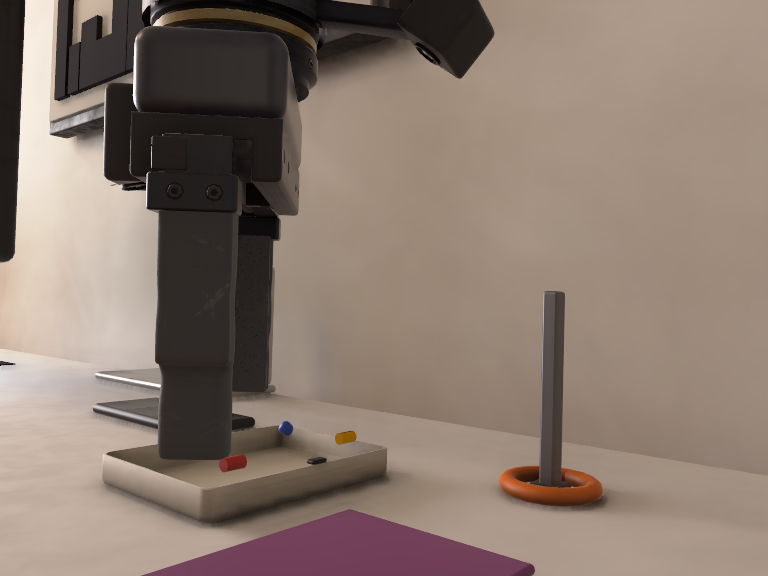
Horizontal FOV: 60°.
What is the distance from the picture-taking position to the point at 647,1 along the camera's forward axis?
35.33 inches

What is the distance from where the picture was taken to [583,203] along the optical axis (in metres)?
0.945

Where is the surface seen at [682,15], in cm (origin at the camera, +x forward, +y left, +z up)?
(86.7, -39.3, 35.8)

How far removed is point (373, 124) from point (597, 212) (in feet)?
1.536

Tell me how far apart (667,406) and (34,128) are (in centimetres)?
213.4

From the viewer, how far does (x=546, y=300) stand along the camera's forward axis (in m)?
0.620

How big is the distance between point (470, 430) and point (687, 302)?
33.3 centimetres

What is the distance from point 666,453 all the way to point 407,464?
14.66 inches

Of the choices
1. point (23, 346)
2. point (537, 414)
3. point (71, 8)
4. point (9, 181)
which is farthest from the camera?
point (23, 346)

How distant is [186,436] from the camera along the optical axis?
19.3cm

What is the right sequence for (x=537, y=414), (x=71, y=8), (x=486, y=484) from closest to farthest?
(x=486, y=484) < (x=537, y=414) < (x=71, y=8)

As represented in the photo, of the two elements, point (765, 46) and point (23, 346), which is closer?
point (765, 46)

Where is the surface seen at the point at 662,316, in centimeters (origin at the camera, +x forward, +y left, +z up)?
(86.9, -36.7, -3.8)

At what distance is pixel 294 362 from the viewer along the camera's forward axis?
4.349 ft

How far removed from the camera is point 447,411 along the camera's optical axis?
1.083 meters

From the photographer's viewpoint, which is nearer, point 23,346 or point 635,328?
point 635,328

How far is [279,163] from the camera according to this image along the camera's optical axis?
206 millimetres

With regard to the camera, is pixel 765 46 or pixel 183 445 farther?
pixel 765 46

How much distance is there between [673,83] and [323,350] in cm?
75.1

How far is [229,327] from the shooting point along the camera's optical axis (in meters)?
0.192

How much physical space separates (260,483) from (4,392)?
2.744 ft

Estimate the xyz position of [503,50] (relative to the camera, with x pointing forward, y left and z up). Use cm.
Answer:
(104.0, -18.9, 37.5)

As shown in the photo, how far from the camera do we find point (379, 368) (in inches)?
46.48
